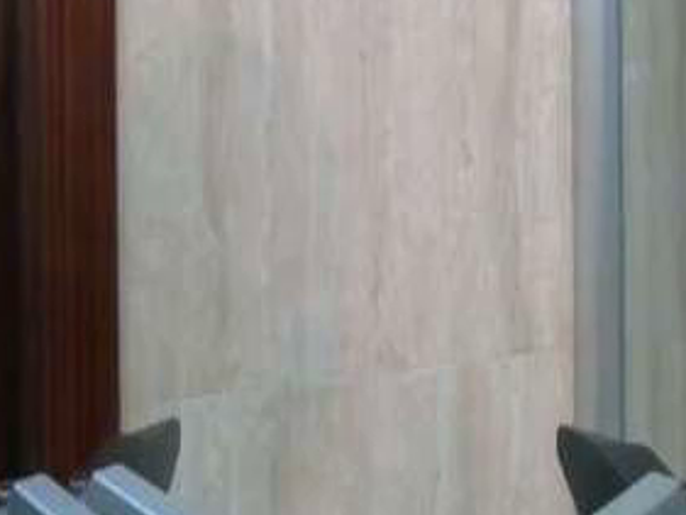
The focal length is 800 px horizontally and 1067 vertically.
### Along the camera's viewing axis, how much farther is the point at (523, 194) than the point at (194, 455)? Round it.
14 cm

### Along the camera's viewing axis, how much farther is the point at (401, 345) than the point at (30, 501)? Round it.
63 cm

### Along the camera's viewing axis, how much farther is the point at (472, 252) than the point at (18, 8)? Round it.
17 cm

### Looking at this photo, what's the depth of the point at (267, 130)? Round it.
72 cm

